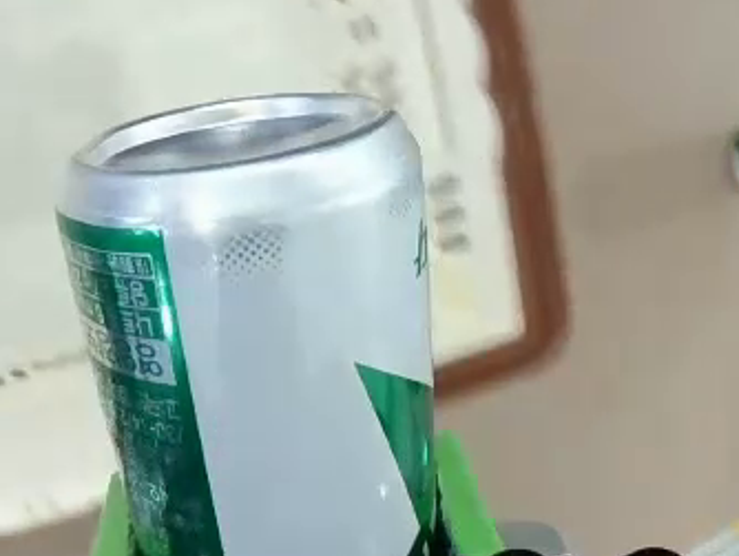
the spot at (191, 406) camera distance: 10.0 cm
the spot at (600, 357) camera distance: 55.5 cm
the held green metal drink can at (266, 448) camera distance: 10.2 cm
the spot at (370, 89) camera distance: 36.5 cm
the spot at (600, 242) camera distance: 53.5 cm
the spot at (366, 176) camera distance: 9.9 cm
